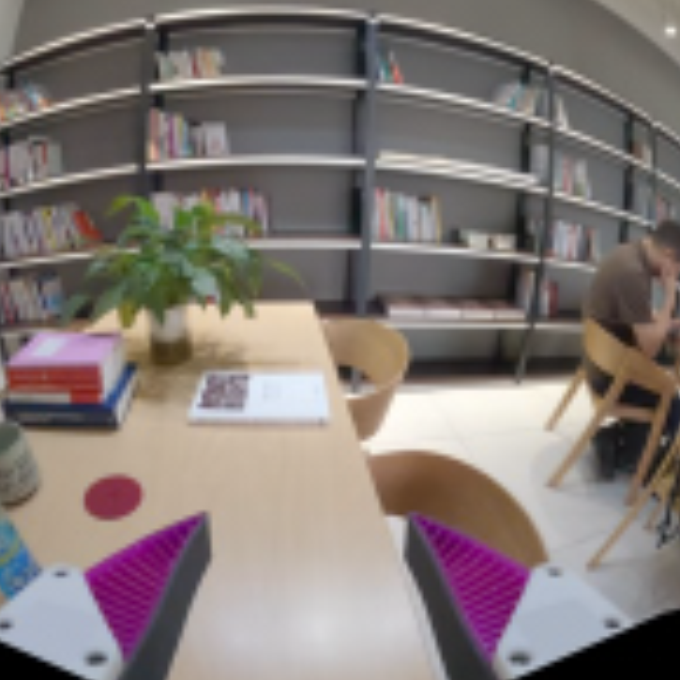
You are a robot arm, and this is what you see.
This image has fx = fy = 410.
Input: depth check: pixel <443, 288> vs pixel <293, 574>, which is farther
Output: pixel <443, 288>
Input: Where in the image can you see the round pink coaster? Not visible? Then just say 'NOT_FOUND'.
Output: <110, 499>
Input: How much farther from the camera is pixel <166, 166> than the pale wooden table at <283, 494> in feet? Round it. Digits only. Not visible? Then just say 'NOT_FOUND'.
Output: 4
